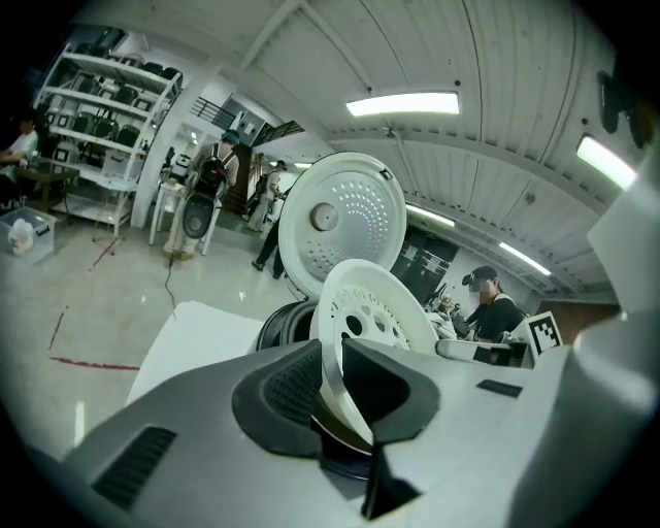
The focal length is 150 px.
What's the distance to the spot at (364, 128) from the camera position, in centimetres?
209.6 centimetres.
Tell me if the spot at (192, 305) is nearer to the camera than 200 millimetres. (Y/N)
N
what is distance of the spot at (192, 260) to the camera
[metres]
The depth is 1.612 metres.
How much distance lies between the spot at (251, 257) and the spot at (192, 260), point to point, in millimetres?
The distance is about 1066 millimetres.
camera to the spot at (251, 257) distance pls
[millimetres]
It's roughly 2620 millimetres from the lens.
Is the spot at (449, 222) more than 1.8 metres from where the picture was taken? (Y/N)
Y
